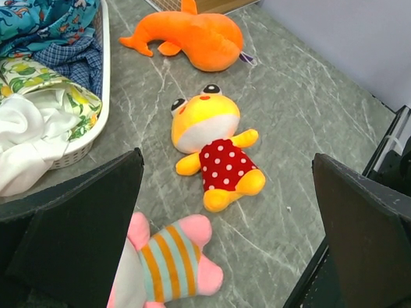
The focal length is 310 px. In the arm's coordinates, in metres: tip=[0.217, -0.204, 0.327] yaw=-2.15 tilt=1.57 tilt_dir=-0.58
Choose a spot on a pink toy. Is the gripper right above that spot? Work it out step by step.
Pink toy: pixel (165, 266)
Where the gripper would land: (164, 275)
Error right in the image ≈ 0.000 m
Error up in the image ≈ 0.009 m
Image right, in the arm's axes = (cos(yaw), sin(yaw)) = (cos(-2.15), sin(-2.15)) = (-0.547, -0.837)
Image up, in the arm's axes = (-sin(yaw), cos(yaw)) = (0.837, -0.547)
Move = error right * image right + error up * image up = 0.000 * (-0.547, -0.837) + 0.009 * (0.837, -0.547) = (0.008, -0.005) m
Target = tip + move = (0.217, -0.204) + (0.008, -0.005) = (0.225, -0.209) m
Length of the move = sqrt(0.008^2 + (-0.005)^2) = 0.009 m
Lined up (within 0.02 m)? 0.009 < 0.02, so yes
